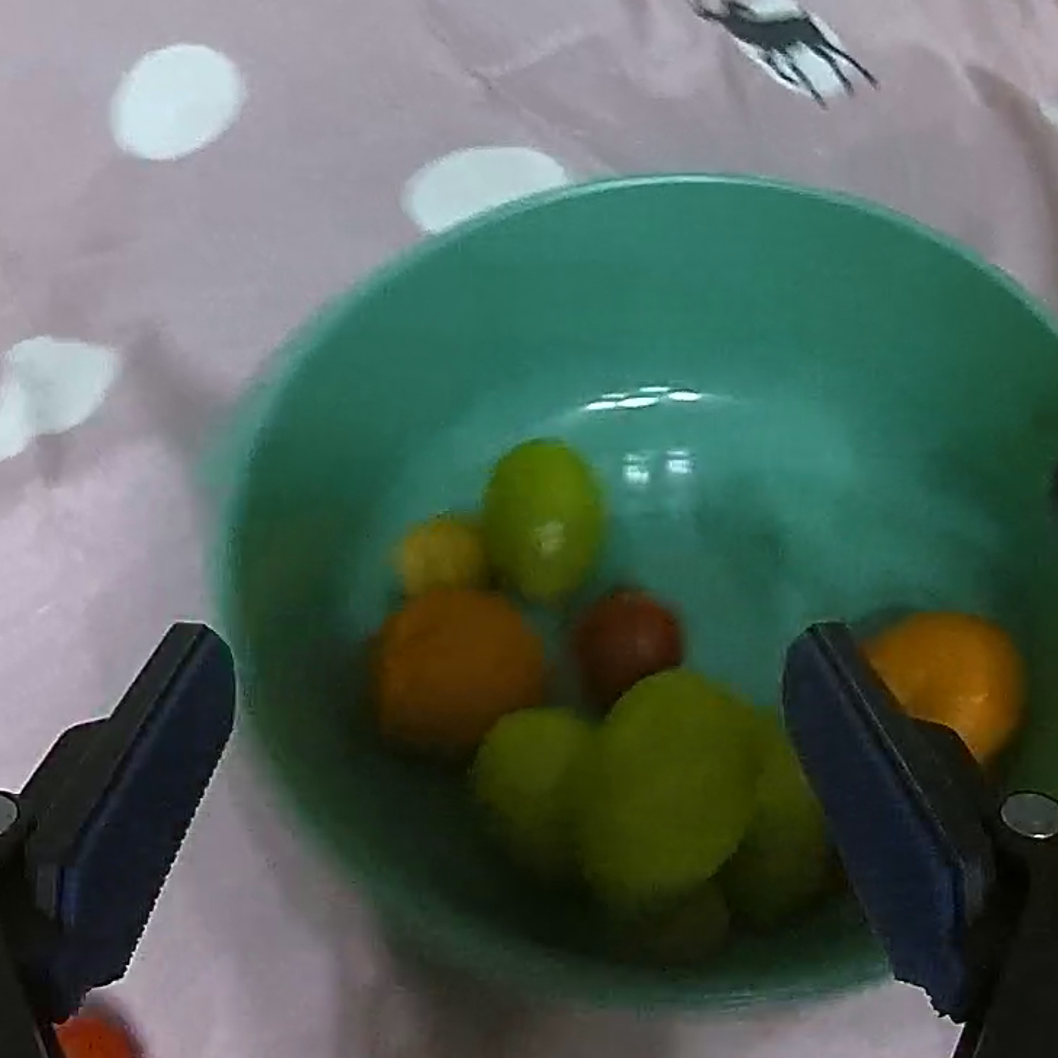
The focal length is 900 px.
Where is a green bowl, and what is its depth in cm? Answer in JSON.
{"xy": [668, 263], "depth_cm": 25.1}
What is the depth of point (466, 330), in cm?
24.5
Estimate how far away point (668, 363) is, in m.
0.268
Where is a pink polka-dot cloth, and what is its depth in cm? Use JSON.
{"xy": [58, 219], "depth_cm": 38.6}
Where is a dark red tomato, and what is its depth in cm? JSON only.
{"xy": [627, 636], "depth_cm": 21.1}
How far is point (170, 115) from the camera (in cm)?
41.8
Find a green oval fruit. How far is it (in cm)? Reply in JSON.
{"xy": [547, 517], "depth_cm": 23.1}
